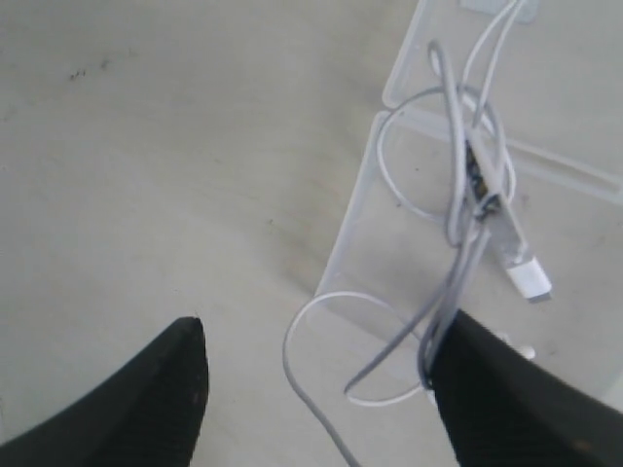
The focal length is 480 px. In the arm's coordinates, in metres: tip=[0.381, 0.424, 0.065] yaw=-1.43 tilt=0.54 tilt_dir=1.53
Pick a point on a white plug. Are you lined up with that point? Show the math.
White plug: at (528, 280)
Going straight down, the gripper lands at: (417, 255)
Error right in the image ≈ 0.039 m
Error up in the image ≈ -0.001 m
Image right, in the arm's axes = (cos(yaw), sin(yaw)) = (cos(-1.43), sin(-1.43)) = (0.140, -0.990)
Image up, in the arm's axes = (-sin(yaw), cos(yaw)) = (0.990, 0.140)
Move = error right × image right + error up × image up = 0.039 × (0.140, -0.990) + (-0.001) × (0.990, 0.140) = (0.004, -0.039) m
Target = tip + move = (0.381, 0.424) + (0.004, -0.039) = (0.385, 0.385) m
Length of the move = √(0.004² + (-0.039)²) = 0.039 m
Lined up (within 0.02 m)? 0.039 ≥ 0.02, so no
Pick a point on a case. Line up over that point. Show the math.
Case: at (380, 204)
Going straight down, the gripper lands at: (417, 255)
Error right in the image ≈ -0.018 m
Error up in the image ≈ 0.019 m
Image right, in the arm's axes = (cos(yaw), sin(yaw)) = (cos(-1.43), sin(-1.43)) = (0.140, -0.990)
Image up, in the arm's axes = (-sin(yaw), cos(yaw)) = (0.990, 0.140)
Move = error right × image right + error up × image up = -0.018 × (0.140, -0.990) + 0.019 × (0.990, 0.140) = (0.016, 0.020) m
Target = tip + move = (0.381, 0.424) + (0.016, 0.020) = (0.397, 0.444) m
Length of the move = √(0.016² + 0.020²) = 0.026 m
Lined up already (within 0.02 m)? 0.026 ≥ 0.02, so no
